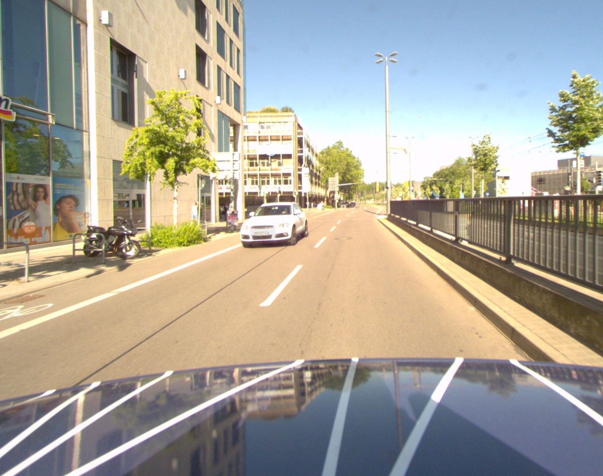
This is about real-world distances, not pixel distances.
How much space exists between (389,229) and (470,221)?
9958mm

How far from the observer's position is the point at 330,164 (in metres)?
72.4

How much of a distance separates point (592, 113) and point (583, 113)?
303mm

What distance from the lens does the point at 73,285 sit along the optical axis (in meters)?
8.32

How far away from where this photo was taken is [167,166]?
1272 cm

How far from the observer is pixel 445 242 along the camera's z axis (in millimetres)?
7678

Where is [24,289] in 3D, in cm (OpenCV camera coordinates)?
(-580, 103, 802)

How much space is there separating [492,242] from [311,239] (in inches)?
380

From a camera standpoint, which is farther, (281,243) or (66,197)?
(66,197)

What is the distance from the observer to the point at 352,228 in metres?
18.4

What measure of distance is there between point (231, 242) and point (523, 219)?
12.7 meters

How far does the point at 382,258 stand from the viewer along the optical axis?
8.72 metres

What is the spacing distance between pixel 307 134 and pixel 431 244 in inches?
2588

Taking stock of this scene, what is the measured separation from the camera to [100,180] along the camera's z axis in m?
14.8

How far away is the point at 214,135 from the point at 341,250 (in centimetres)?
1825

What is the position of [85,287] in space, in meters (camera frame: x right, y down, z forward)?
(-4.71, 1.05, 8.13)

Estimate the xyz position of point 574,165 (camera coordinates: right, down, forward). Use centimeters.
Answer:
(1287, -332, 1228)

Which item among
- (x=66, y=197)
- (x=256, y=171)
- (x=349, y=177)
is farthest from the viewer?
(x=349, y=177)

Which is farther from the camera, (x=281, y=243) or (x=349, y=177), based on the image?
(x=349, y=177)

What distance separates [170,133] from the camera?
13901 mm

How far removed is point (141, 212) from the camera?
17.8 meters

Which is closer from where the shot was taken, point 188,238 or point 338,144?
point 188,238

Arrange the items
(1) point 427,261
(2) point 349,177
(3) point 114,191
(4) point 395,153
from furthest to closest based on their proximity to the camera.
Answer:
(2) point 349,177 > (4) point 395,153 > (3) point 114,191 > (1) point 427,261
